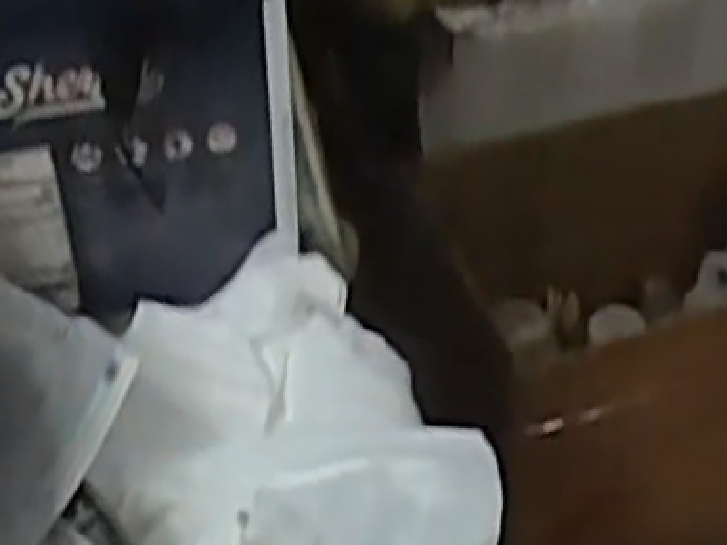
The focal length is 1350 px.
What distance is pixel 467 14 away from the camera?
116.5 centimetres

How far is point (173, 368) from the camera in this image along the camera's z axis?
526 mm

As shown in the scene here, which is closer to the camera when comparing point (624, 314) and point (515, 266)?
point (624, 314)

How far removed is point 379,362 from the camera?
533mm

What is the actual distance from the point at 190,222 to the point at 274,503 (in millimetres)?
133

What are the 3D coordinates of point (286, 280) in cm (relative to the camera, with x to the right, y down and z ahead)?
(-3.1, 0.3, 55.5)

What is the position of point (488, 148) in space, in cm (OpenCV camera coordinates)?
(11.7, -11.6, 126.1)

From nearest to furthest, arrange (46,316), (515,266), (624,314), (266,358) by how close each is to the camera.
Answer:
(46,316)
(266,358)
(624,314)
(515,266)

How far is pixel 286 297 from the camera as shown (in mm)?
550

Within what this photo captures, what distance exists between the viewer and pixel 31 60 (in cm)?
48.6

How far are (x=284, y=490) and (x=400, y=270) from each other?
1.882 ft

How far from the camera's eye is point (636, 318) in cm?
126.1

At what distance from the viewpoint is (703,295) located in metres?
1.266

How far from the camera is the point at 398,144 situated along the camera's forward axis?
1.293 metres

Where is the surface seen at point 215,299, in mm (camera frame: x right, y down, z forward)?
(-61, 11, 562)

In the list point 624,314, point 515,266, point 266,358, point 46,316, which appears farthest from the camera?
point 515,266

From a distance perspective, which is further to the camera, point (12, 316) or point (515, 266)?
point (515, 266)

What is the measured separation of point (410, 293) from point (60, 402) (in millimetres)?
594

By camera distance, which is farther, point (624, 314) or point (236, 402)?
point (624, 314)

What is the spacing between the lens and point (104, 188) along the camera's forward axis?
527 millimetres

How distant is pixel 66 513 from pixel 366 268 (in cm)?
62.9

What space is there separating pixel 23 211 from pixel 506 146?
0.796 meters

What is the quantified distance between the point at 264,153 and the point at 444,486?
151 millimetres
